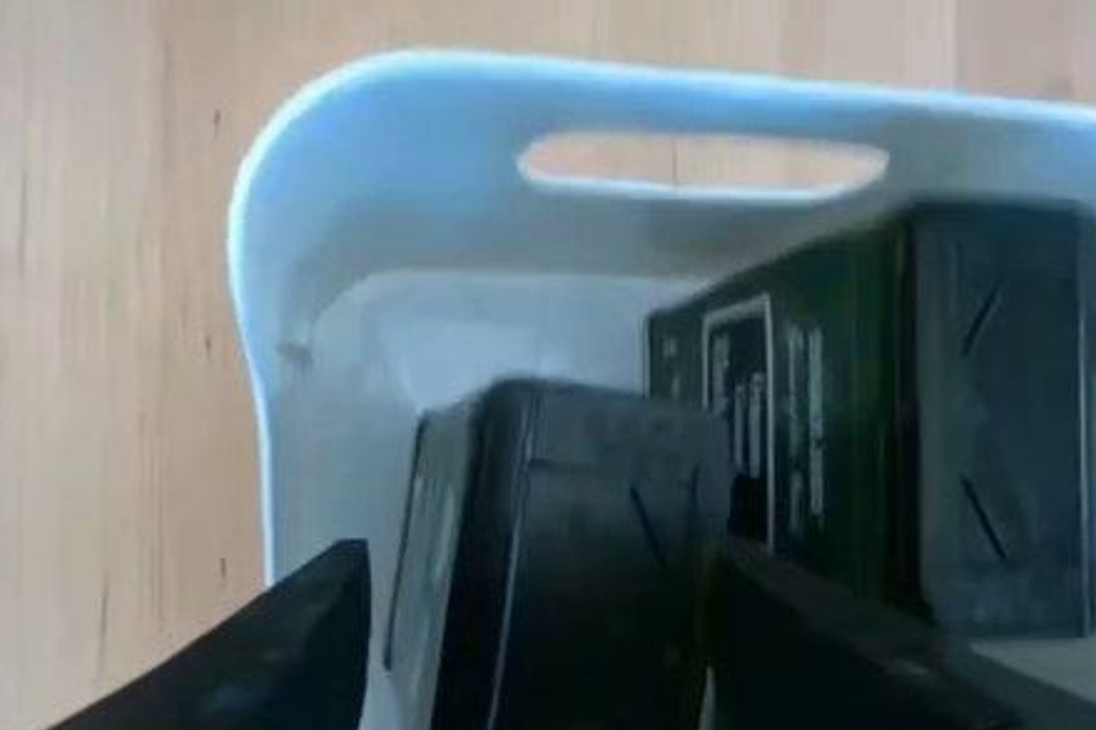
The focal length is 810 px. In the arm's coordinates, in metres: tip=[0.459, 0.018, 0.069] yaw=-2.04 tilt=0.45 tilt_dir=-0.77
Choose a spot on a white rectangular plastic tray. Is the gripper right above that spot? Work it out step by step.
White rectangular plastic tray: pixel (307, 175)
Where the gripper would land: (526, 588)
Offset right in the picture ≈ -0.030 m
Offset up in the picture ≈ 0.054 m
Picture right, in the arm's axes = (cos(yaw), sin(yaw)) = (cos(-2.04), sin(-2.04)) = (-0.452, -0.892)
Picture up, in the arm's axes = (-sin(yaw), cos(yaw)) = (0.892, -0.452)
Move = offset right × picture right + offset up × picture up = -0.030 × (-0.452, -0.892) + 0.054 × (0.892, -0.452) = (0.062, 0.002) m
Target = tip + move = (0.459, 0.018) + (0.062, 0.002) = (0.521, 0.020) m
Length of the move = √(0.062² + 0.002²) = 0.062 m
Lined up (within 0.02 m)? 0.062 ≥ 0.02, so no
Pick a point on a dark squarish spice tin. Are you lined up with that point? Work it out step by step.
Dark squarish spice tin: pixel (564, 599)
Where the gripper would land: (526, 588)
Offset right in the picture ≈ 0.000 m
Offset up in the picture ≈ 0.000 m
Picture right, in the arm's axes = (cos(yaw), sin(yaw)) = (cos(-2.04), sin(-2.04)) = (-0.452, -0.892)
Picture up, in the arm's axes = (-sin(yaw), cos(yaw)) = (0.892, -0.452)
Move = offset right × picture right + offset up × picture up = 0.000 × (-0.452, -0.892) + 0.000 × (0.892, -0.452) = (0.000, 0.000) m
Target = tip + move = (0.459, 0.018) + (0.000, 0.000) = (0.459, 0.018) m
Length of the move = √(0.000² + 0.000²) = 0.000 m
Lined up (within 0.02 m)? 0.000 < 0.02, so yes
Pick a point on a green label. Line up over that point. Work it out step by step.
Green label: pixel (855, 412)
Where the gripper would land: (526, 588)
Offset right in the picture ≈ 0.045 m
Offset up in the picture ≈ 0.023 m
Picture right, in the arm's axes = (cos(yaw), sin(yaw)) = (cos(-2.04), sin(-2.04)) = (-0.452, -0.892)
Picture up, in the arm's axes = (-sin(yaw), cos(yaw)) = (0.892, -0.452)
Move = offset right × picture right + offset up × picture up = 0.045 × (-0.452, -0.892) + 0.023 × (0.892, -0.452) = (0.000, -0.051) m
Target = tip + move = (0.459, 0.018) + (0.000, -0.051) = (0.459, -0.033) m
Length of the move = √(0.000² + (-0.051)²) = 0.051 m
Lined up before moving (within 0.02 m)? 0.051 ≥ 0.02, so no
